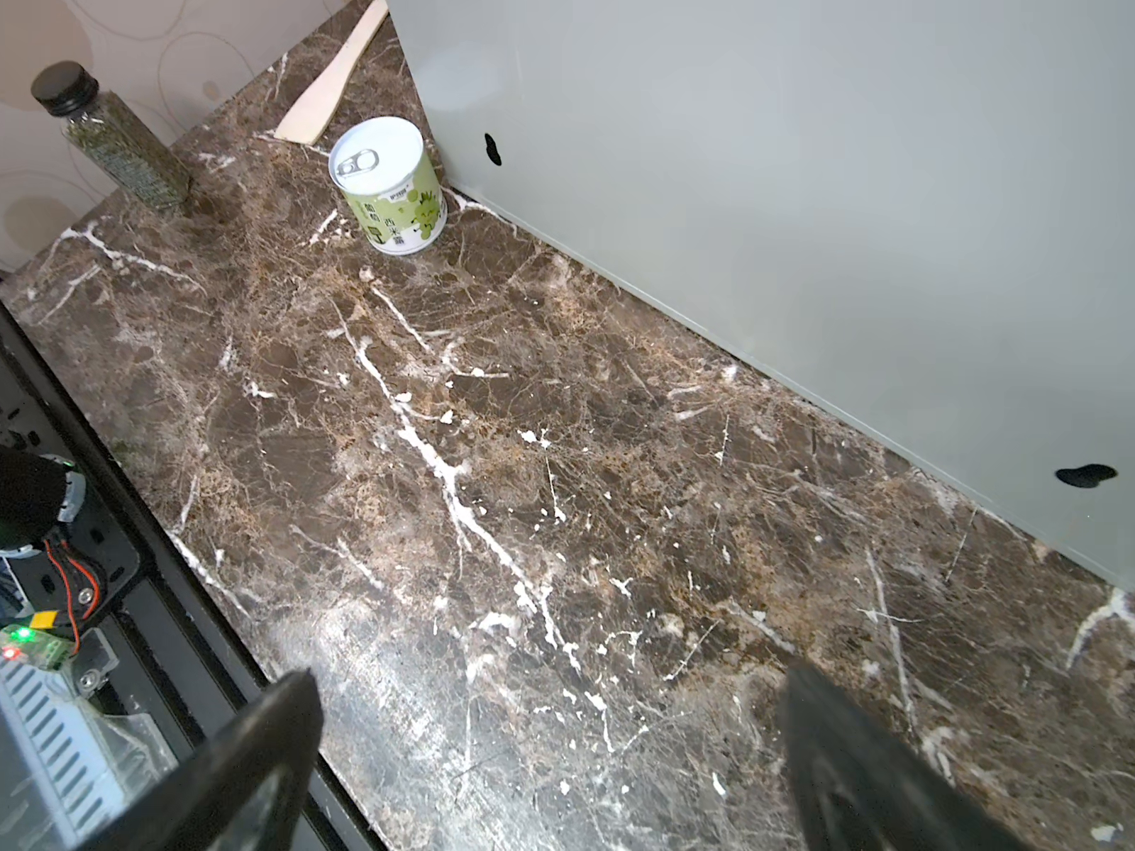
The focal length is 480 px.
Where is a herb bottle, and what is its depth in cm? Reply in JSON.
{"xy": [103, 125], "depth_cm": 39.1}
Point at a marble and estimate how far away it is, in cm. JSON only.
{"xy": [495, 506], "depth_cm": 32.2}
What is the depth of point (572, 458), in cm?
32.8
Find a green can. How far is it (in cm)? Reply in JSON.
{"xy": [381, 169], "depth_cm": 36.1}
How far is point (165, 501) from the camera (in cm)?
35.3
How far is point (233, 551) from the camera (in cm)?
33.3
